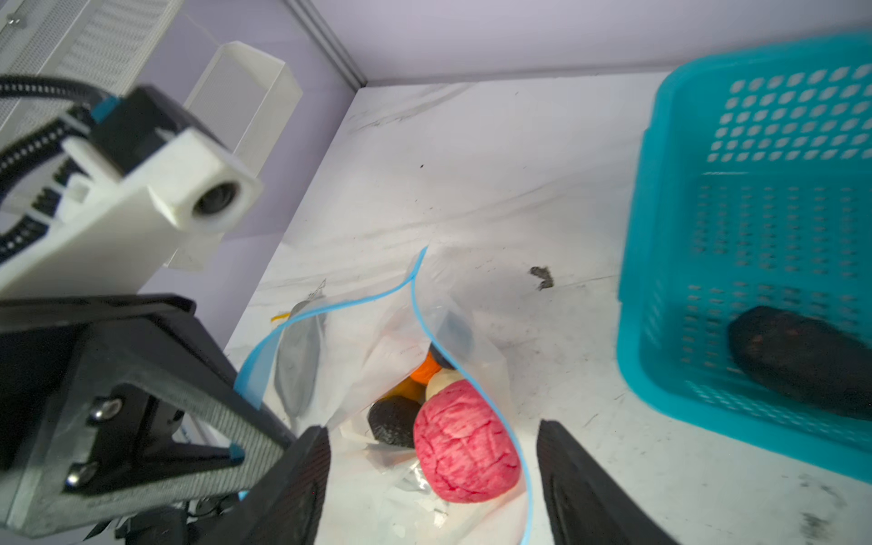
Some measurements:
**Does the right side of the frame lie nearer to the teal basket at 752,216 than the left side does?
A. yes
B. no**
A

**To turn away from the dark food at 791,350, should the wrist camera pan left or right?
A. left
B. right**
A

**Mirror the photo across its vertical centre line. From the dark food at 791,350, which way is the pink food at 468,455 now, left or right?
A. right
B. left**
A

